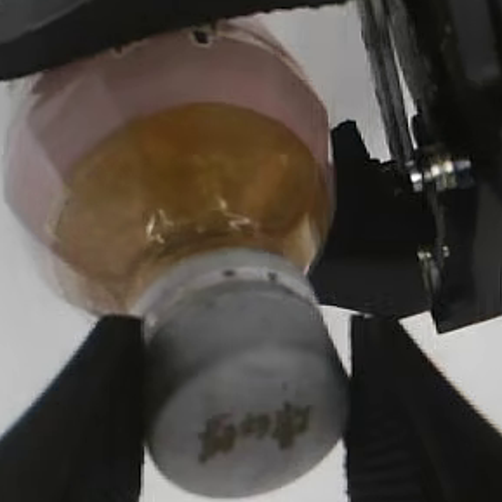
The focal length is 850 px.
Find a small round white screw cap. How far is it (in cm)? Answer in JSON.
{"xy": [238, 405], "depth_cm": 10.9}
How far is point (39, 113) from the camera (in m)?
0.145
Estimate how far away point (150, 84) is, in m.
0.138
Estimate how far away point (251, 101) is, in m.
0.141
